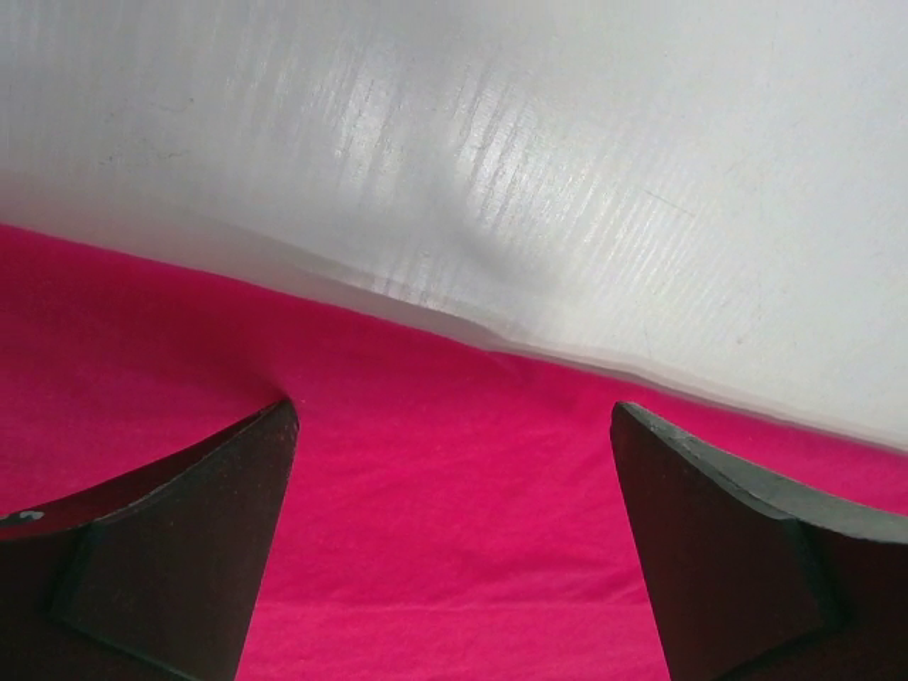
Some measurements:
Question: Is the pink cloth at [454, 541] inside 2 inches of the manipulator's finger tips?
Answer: No

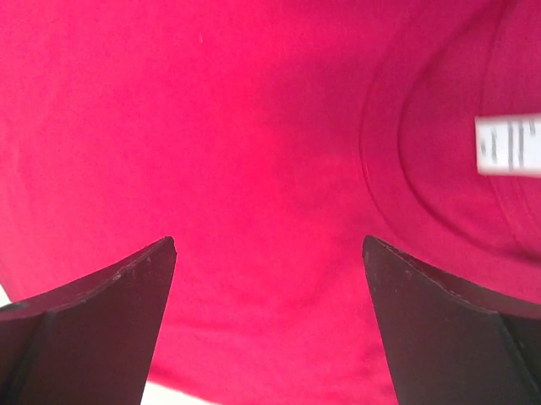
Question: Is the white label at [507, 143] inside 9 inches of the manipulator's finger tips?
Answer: Yes

